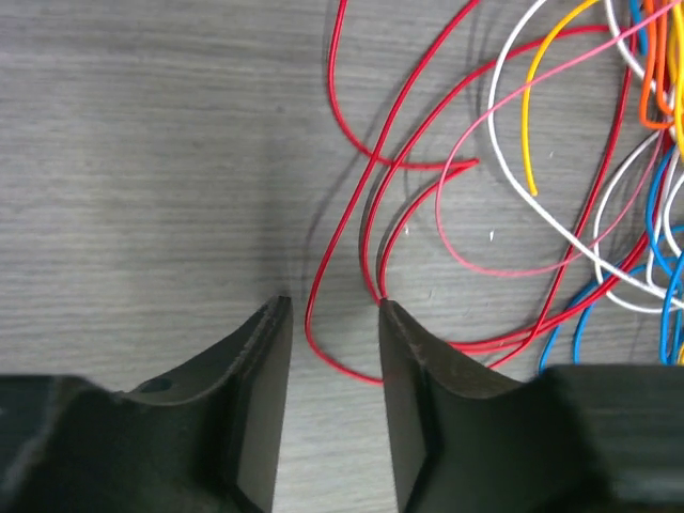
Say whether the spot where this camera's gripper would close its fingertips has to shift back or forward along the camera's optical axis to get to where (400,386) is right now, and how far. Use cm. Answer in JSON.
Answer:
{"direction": "back", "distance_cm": 5.4}

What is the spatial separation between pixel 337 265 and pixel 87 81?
95 mm

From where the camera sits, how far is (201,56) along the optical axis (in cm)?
12.2

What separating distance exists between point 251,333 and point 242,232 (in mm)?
46

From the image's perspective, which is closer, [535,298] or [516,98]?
[516,98]

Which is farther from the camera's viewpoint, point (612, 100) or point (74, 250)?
point (612, 100)

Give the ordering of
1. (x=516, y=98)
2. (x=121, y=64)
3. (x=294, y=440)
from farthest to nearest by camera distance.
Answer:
(x=294, y=440), (x=516, y=98), (x=121, y=64)

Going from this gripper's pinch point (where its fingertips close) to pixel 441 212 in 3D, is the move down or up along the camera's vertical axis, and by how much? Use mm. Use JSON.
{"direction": "up", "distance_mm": 35}

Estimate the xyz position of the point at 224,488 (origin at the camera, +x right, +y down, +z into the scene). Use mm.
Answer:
(-20, 38, 69)

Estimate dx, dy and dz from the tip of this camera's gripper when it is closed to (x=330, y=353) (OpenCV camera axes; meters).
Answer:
(-0.001, 0.018, 0.014)

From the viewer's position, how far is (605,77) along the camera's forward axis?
14.9 centimetres

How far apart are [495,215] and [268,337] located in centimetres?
10.0

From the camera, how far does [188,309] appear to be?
5.74 inches

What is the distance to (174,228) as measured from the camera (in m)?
0.14

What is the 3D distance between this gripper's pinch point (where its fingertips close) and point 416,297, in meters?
0.04

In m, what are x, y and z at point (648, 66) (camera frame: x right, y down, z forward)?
(0.100, -0.063, 0.136)

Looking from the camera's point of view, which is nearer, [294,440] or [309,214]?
[309,214]

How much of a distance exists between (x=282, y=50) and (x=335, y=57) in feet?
0.05

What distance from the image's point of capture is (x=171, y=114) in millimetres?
125

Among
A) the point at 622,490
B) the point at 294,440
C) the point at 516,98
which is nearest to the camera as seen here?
the point at 622,490

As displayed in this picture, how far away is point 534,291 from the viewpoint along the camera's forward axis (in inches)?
6.82

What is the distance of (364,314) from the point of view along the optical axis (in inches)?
6.33

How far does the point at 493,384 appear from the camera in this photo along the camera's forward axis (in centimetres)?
7.3

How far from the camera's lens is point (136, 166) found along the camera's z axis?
0.419 ft

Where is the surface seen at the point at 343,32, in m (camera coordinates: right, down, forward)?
(0.000, -0.069, 0.128)

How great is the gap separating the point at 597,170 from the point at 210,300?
0.15 meters

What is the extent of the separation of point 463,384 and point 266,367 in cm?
4.7
